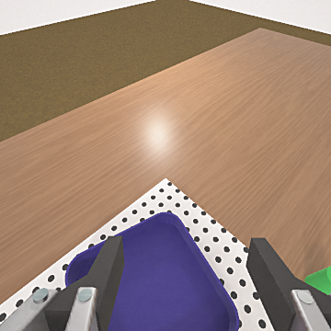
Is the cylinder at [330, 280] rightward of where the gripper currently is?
Yes
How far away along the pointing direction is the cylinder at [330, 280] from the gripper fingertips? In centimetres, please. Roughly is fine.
Roughly 11 cm
